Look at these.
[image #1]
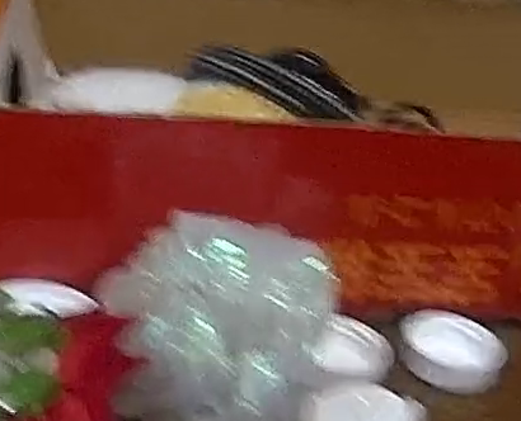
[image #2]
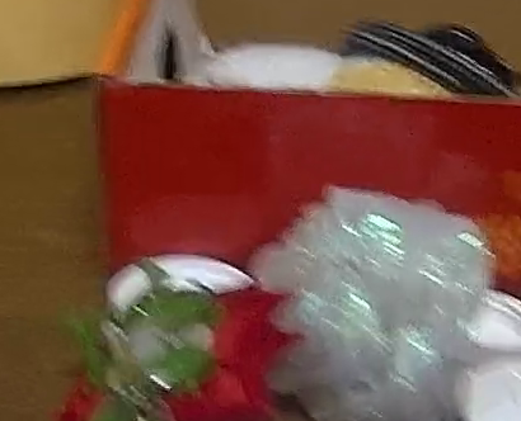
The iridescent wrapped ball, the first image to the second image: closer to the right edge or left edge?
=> Right edge
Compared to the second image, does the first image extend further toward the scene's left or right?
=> Right
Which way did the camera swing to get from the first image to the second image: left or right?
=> Left
